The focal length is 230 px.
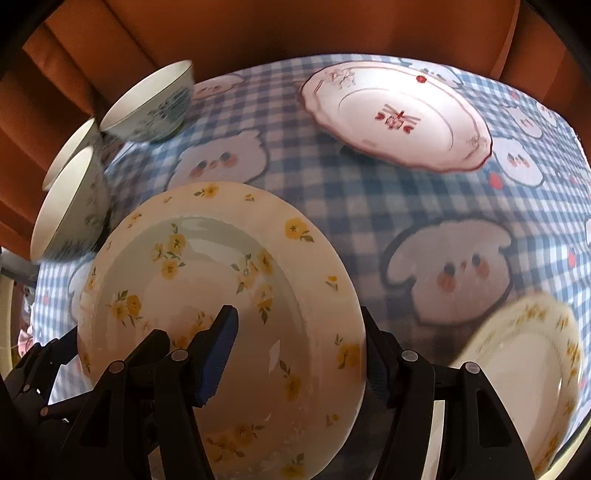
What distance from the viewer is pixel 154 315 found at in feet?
0.436

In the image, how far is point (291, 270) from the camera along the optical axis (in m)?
0.105

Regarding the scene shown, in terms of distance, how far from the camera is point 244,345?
4.56 inches

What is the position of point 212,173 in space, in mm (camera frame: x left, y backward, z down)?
(71, -182, -70)

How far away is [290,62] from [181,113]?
0.581ft

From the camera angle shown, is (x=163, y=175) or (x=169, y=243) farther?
(x=163, y=175)

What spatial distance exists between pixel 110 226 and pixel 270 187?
17.4 centimetres

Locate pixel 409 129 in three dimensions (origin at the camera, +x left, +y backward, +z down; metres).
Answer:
(-0.104, -0.164, -0.112)

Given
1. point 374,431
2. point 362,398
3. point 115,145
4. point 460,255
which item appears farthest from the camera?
point 115,145

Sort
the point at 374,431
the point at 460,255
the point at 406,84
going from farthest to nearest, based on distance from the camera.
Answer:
the point at 406,84 > the point at 460,255 > the point at 374,431

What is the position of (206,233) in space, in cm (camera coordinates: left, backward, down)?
(5.2, -12.9, -1.1)

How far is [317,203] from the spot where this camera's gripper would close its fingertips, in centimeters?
7.8

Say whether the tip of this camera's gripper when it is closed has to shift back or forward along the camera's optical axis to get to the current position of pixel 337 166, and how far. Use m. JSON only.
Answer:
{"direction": "forward", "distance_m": 0.036}

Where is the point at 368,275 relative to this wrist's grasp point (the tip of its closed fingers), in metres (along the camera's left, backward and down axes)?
(-0.044, -0.004, -0.023)

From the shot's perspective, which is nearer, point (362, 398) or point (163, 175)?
point (362, 398)

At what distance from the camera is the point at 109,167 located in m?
0.229

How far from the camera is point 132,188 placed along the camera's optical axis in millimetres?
198

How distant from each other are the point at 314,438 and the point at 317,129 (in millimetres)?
222

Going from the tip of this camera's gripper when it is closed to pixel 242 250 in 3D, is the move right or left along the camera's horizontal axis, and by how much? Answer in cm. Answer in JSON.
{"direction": "left", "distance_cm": 2.9}

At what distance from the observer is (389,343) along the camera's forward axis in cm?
8.1

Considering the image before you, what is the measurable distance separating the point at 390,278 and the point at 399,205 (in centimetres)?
5.5

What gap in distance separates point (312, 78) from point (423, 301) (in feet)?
0.686

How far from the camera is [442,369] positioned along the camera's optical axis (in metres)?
0.066

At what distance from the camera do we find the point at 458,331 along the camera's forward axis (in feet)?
0.363

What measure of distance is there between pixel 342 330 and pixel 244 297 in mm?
59

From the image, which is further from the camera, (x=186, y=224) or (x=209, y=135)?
(x=209, y=135)

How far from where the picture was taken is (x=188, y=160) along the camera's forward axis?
0.638 feet
